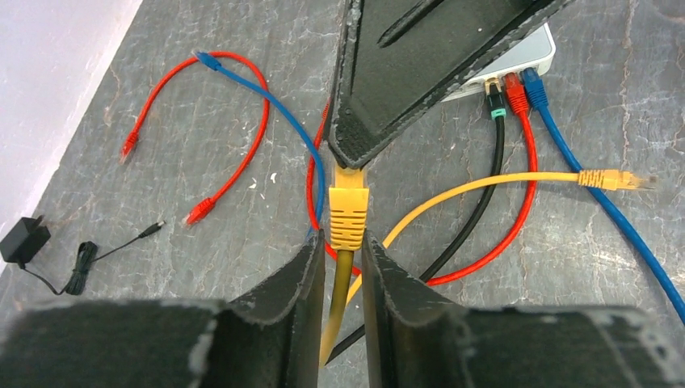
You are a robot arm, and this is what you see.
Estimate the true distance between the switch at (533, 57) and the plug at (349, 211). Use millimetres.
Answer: 250 mm
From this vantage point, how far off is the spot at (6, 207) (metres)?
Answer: 0.468 m
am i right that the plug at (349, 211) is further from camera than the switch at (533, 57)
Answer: No
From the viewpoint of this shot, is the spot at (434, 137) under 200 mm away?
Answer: No
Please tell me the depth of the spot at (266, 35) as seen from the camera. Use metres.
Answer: 0.418 m
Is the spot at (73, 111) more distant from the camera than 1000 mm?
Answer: No
